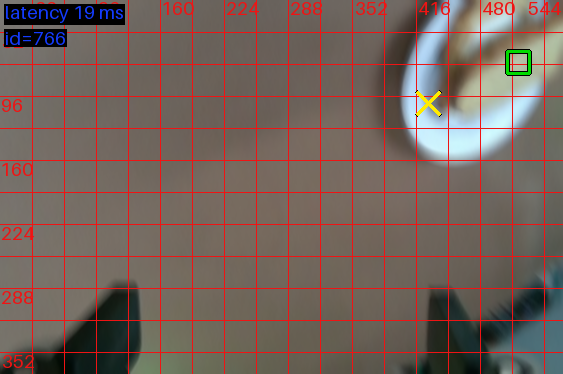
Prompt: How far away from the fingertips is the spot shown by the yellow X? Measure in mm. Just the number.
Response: 441

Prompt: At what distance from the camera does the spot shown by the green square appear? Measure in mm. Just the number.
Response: 520

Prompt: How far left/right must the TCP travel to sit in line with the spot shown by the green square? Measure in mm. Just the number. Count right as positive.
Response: 225

